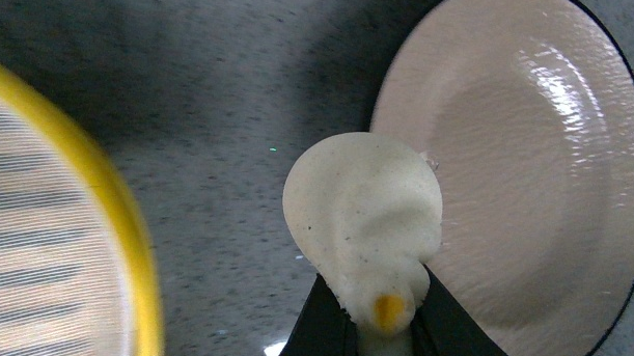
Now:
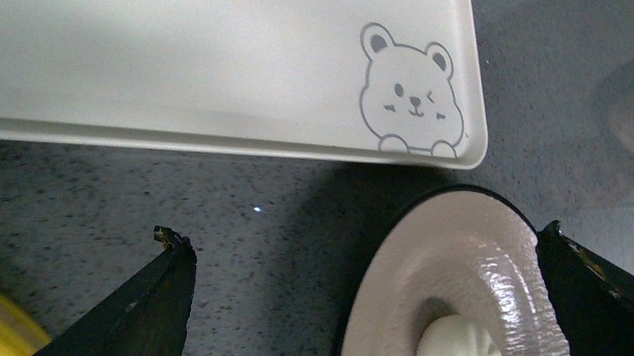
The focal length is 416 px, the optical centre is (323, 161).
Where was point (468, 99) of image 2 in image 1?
out of view
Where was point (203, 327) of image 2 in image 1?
[233, 135]
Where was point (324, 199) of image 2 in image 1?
[352, 11]
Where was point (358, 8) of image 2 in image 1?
out of view
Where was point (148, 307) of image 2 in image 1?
on the gripper
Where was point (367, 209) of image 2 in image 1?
[404, 23]
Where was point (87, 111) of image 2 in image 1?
out of view
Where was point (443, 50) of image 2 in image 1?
out of view
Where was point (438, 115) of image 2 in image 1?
out of view
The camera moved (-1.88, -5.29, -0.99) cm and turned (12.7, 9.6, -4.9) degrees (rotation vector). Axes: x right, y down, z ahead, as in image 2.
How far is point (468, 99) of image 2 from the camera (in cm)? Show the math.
Match in image 1: out of view, so can't triangulate
Depth ~ 34.8 cm
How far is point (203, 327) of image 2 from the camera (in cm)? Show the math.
Match in image 1: (233, 135)
Lens distortion: small
With the camera's turn undone = (233, 135) rotated by (-12.7, -9.6, 4.9) degrees = (154, 218)
Disparity in y = 218 - 327 = -109 px
Pixels from centre = 218 - 161 = 57 px
Depth = (focal length * move down - pixels from centre * move ahead) / disparity = (416 * (-5.29) - 57 * (-0.99)) / (-109) = (-2200.64 - (-56.43)) / (-109) = -2144.21 / (-109) = 19.7 cm
